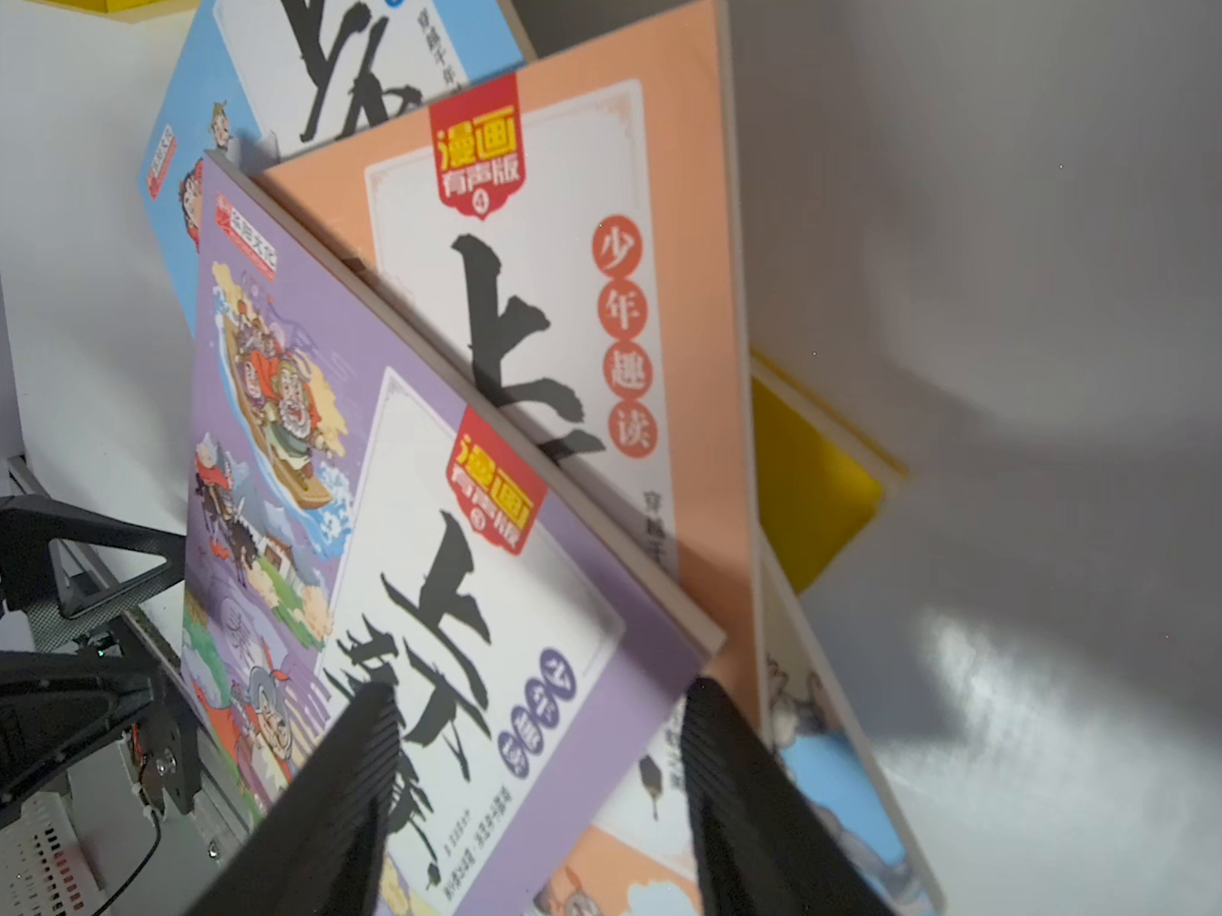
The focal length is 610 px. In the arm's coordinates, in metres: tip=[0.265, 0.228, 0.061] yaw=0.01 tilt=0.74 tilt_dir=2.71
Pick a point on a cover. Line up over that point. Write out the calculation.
Cover: pixel (351, 18)
Spot straight below the gripper: (585, 671)
Error right in the picture ≈ -0.071 m
Error up in the picture ≈ 0.113 m
Picture right, in the arm's axes = (cos(yaw), sin(yaw)) = (cos(0.01), sin(0.01)) = (1.000, 0.010)
Picture up, in the arm's axes = (-sin(yaw), cos(yaw)) = (-0.010, 1.000)
Move = error right × picture right + error up × picture up = -0.071 × (1.000, 0.010) + 0.113 × (-0.010, 1.000) = (-0.072, 0.112) m
Target = tip + move = (0.265, 0.228) + (-0.072, 0.112) = (0.193, 0.340) m
Distance to move = √((-0.072)² + 0.112²) = 0.133 m
Lined up before moving (within 0.02 m)? 0.133 ≥ 0.02, so no
